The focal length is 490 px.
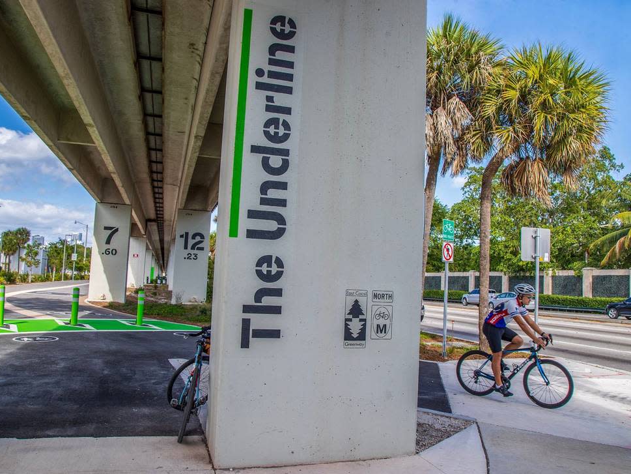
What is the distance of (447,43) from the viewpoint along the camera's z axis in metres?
12.3

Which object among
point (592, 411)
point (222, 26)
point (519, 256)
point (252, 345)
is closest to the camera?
point (252, 345)

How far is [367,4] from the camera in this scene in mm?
4790

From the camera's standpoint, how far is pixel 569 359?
13.0 meters

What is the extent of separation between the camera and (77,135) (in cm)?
1455

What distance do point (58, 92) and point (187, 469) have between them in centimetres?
1187

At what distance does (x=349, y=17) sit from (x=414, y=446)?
165 inches

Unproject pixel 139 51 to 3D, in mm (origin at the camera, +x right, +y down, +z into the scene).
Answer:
(-3628, -3827, 10039)

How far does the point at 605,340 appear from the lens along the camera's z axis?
1781 centimetres

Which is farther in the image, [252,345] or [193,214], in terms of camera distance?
[193,214]

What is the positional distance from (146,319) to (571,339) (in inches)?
607

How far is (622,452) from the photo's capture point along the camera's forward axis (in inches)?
202

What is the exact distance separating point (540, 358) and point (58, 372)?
24.2ft

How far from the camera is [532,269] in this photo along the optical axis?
43.6 m

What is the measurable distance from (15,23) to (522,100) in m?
10.9

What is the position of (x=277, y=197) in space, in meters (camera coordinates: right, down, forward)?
(-0.34, -0.36, 4.39)

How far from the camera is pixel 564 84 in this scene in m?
11.3

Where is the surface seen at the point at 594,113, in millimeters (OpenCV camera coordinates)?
(6383, -2835, 11178)

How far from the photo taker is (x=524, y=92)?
1162 centimetres

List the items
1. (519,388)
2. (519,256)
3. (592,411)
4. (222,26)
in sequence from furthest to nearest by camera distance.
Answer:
1. (519,256)
2. (519,388)
3. (592,411)
4. (222,26)

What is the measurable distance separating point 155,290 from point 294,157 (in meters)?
37.0

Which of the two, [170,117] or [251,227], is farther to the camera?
[170,117]

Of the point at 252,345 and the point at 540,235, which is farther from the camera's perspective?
the point at 540,235
